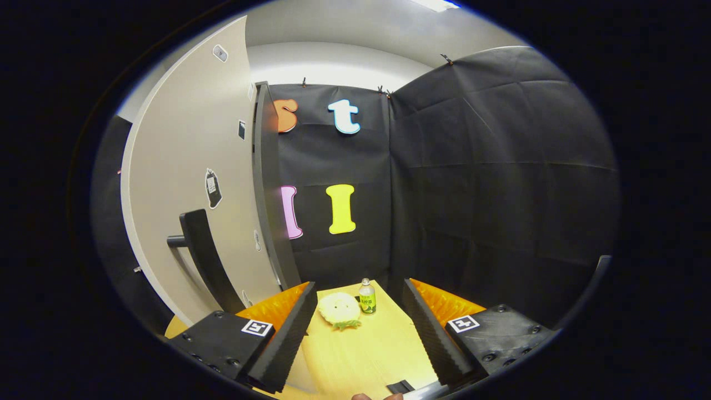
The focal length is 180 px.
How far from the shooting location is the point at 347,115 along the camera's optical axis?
2.905 ft

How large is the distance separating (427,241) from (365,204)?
0.403m

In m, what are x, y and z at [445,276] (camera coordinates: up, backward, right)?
(-0.384, -0.756, 0.412)

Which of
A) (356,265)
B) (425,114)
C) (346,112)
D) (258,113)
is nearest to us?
(258,113)

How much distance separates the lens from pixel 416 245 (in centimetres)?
93.2

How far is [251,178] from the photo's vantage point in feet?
1.102

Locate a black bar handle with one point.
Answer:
(201, 253)

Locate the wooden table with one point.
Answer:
(361, 355)

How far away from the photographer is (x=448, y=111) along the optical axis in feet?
2.008

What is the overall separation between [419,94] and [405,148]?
35.7cm

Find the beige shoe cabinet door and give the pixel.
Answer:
(189, 166)

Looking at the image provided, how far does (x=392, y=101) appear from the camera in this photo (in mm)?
922

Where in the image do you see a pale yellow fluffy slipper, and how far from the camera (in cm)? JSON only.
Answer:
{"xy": [339, 310], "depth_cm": 55.4}

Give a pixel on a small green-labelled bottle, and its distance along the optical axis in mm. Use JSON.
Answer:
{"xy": [367, 297], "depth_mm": 582}

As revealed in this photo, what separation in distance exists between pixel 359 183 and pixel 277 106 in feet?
2.166

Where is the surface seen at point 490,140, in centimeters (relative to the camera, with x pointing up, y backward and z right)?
(27.4, -48.5, 46.4)

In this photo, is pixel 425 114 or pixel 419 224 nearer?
pixel 425 114

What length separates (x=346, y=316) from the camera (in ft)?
1.741

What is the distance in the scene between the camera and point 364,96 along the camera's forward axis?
3.008 ft

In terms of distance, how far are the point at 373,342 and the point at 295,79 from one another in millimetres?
1461

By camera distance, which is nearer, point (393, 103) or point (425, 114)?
point (425, 114)

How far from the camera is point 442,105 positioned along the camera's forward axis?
62.8cm
